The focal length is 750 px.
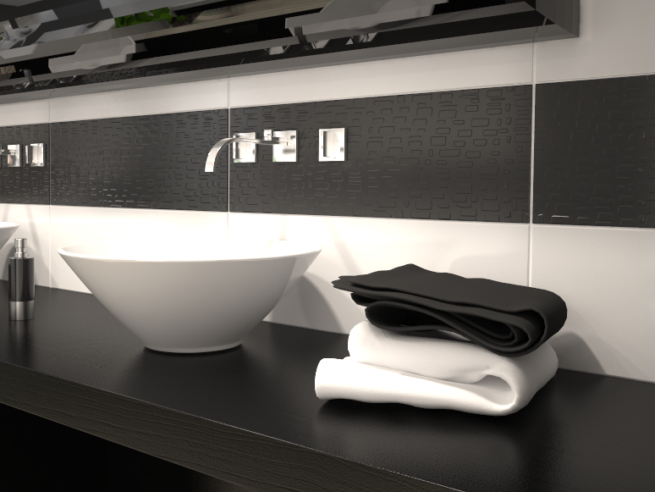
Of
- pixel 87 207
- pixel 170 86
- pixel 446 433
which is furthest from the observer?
pixel 87 207

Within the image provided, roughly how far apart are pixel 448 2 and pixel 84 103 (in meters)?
1.44

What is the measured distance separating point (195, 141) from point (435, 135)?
765mm

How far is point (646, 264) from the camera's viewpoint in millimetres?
1356

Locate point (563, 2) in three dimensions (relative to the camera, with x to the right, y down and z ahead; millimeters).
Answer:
(431, -444, 1349)

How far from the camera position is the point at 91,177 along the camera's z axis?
240cm

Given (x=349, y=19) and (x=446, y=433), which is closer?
(x=446, y=433)

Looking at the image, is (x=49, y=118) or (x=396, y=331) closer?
(x=396, y=331)

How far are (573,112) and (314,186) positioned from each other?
0.66 meters

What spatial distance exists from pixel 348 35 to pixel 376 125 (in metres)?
0.23

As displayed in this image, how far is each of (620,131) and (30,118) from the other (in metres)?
2.01

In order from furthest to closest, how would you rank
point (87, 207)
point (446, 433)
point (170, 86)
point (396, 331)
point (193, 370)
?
point (87, 207)
point (170, 86)
point (193, 370)
point (396, 331)
point (446, 433)

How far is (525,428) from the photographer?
1098mm

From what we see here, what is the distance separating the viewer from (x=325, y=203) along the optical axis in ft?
5.94

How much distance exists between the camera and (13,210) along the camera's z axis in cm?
270

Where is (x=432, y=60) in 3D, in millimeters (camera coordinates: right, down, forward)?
(228, -401, 1607)

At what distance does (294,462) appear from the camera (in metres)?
1.03

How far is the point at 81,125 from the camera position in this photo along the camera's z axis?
2417 mm

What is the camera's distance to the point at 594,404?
1221 mm

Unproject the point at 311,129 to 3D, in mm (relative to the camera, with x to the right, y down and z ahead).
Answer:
(-38, -286, 1826)

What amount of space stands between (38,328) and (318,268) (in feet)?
2.27

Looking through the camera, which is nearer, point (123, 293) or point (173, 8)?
point (123, 293)

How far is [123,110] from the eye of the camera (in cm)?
228
